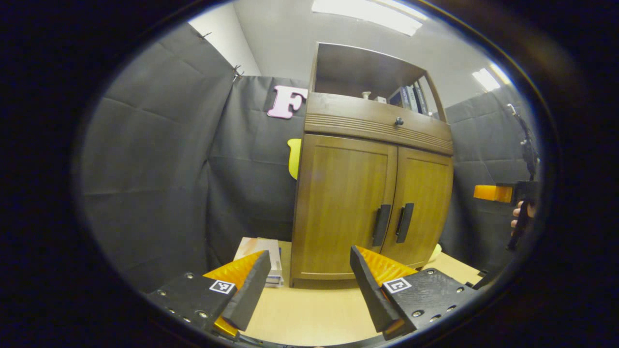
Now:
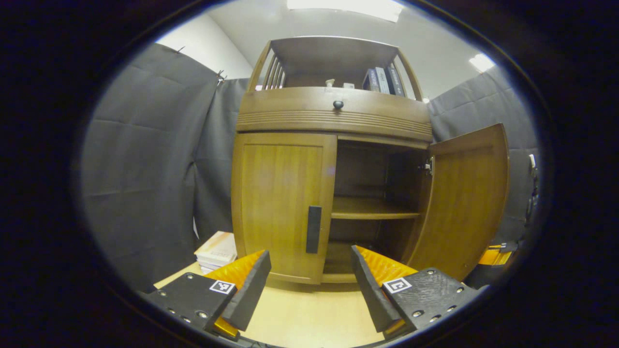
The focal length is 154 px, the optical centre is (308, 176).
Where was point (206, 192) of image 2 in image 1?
[221, 193]
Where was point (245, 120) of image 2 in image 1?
[316, 121]
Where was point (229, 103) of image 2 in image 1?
[249, 101]
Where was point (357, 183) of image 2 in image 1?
hidden
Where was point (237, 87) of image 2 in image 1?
[256, 85]
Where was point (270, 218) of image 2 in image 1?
[338, 218]
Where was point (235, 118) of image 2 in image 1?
[255, 117]
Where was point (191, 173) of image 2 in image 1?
[205, 172]
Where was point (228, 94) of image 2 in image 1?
[246, 90]
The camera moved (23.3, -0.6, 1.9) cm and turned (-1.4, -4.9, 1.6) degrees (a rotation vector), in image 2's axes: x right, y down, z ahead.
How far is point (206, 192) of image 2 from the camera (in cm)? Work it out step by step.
In image 1: (221, 193)
Lens distortion: too large to triangulate
Estimated depth: about 90.2 cm
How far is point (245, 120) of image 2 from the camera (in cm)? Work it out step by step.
In image 1: (316, 121)
Lens distortion: too large to triangulate
Estimated depth: about 40.3 cm
